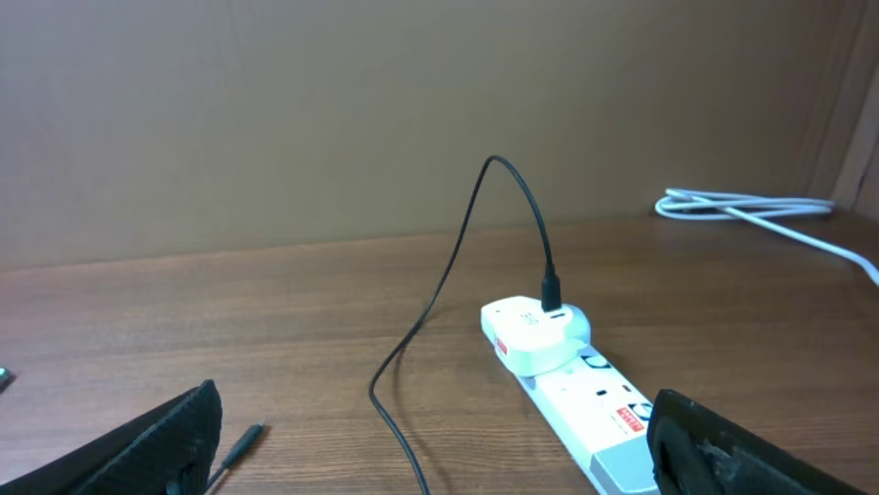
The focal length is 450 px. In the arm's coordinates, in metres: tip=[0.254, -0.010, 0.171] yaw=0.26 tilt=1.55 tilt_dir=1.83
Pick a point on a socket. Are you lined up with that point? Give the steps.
Socket: pixel (584, 392)
Spot straight below the gripper: below the picture
Offset right in the picture ≈ 0.087 m
Offset up in the picture ≈ 0.161 m
Picture right, in the arm's axes = (cos(yaw), sin(yaw)) = (cos(0.26), sin(0.26)) = (0.966, 0.257)
Picture up, in the arm's axes = (-sin(yaw), cos(yaw)) = (-0.257, 0.966)
Move = offset right × picture right + offset up × picture up = 0.087 × (0.966, 0.257) + 0.161 × (-0.257, 0.966) = (0.043, 0.178) m
Goal = tip + move = (0.254, -0.010) + (0.043, 0.178) = (0.297, 0.168) m
Length of the move = √(0.043² + 0.178²) = 0.183 m
Lined up (within 0.02 m)? 0.183 ≥ 0.02, so no
